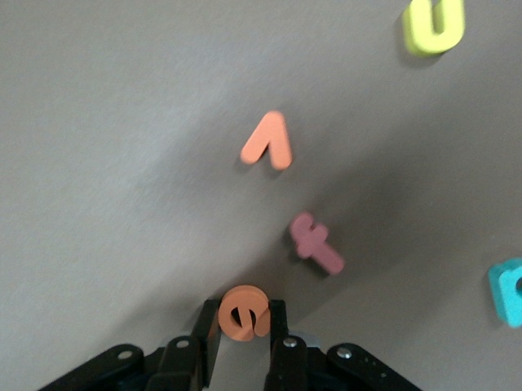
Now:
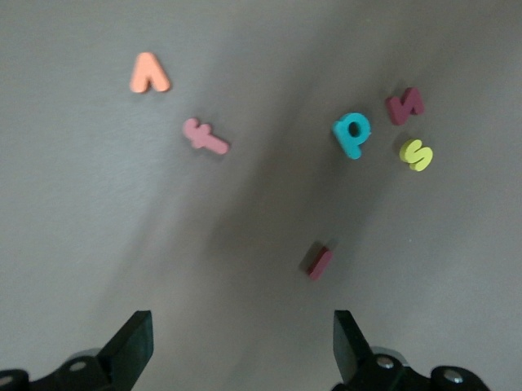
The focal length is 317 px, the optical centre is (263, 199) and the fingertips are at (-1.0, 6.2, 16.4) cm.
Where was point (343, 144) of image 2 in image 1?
[503, 302]
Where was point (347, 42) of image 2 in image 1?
out of view
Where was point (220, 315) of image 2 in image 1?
out of view
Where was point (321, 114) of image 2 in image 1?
[480, 250]
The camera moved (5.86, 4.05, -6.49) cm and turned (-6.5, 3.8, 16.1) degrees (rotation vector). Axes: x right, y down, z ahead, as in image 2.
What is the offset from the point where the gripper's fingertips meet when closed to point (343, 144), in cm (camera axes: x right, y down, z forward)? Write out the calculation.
In image 1: (503, 302)
Lens distortion: small
Without the rotation = (503, 302) rotated by (6.5, -3.8, -16.1) degrees = (481, 198)
Parallax in x = 481 - 343 = 138 px
Pixels from centre = 481 - 263 = 218 px
Depth = (focal length × move right - pixels from centre × move ahead) / parallax = (317 × 5.86 - 218 × (-6.49)) / 138 = (1857.62 - (-1414.82)) / 138 = 3272.44 / 138 = 23.7 cm
Right of the camera = (x - centre x) × depth / focal length = (343 - 263) × 23.7 / 317 = 6.0 cm
Down from the camera = (y - centre y) × depth / focal length = (144 - 199) × 23.7 / 317 = -4.1 cm
From the fingertips = (right, down, depth) - fingertips = (6.0, -4.1, 23.7) - (-1.0, 6.2, 16.4) = (7.0, -10.3, 7.3) cm
Between the fingers? no
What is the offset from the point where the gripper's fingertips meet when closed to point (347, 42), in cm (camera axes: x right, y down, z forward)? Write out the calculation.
In image 1: out of view, so can't triangulate
Depth ≈ 22.7 cm
Right of the camera = (x - centre x) × depth / focal length = (347 - 263) × 22.7 / 317 = 6.0 cm
Down from the camera = (y - centre y) × depth / focal length = (42 - 199) × 22.7 / 317 = -11.2 cm
From the fingertips = (right, down, depth) - fingertips = (6.0, -11.2, 22.7) - (-1.0, 6.2, 16.4) = (7.0, -17.4, 6.3) cm
Between the fingers? no
